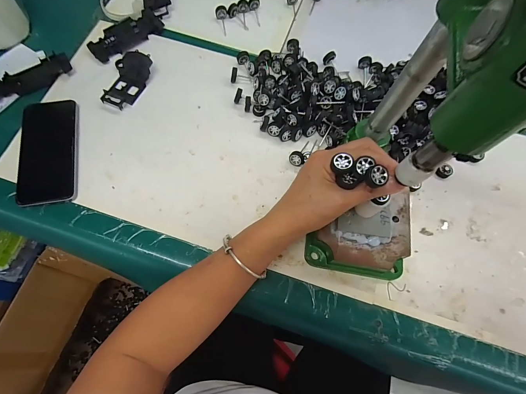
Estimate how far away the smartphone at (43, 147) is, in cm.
36.9
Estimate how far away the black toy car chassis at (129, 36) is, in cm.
44.1
